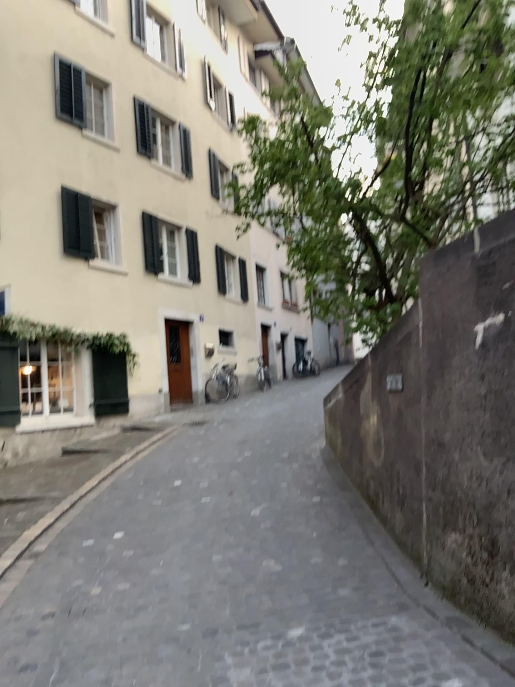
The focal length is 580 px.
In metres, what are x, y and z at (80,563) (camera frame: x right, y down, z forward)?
(-1.44, 1.79, 4.65)

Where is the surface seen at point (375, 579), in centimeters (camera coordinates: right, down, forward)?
(77, 157, 379)

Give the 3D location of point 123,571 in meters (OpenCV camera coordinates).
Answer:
(-1.02, 1.74, 4.36)

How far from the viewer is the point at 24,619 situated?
12.2 ft

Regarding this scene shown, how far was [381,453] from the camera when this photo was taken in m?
4.78

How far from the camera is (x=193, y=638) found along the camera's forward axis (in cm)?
322

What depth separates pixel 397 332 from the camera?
451 cm

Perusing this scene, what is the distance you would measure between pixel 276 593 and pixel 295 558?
0.59 m

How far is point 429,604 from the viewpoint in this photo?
11.1 feet

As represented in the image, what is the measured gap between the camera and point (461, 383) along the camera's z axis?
3346mm

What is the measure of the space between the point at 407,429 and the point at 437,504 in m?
0.66

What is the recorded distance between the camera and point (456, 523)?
10.9 feet

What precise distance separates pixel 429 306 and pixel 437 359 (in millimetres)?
362

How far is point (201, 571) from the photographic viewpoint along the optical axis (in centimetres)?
421

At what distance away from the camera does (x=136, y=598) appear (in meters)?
3.86
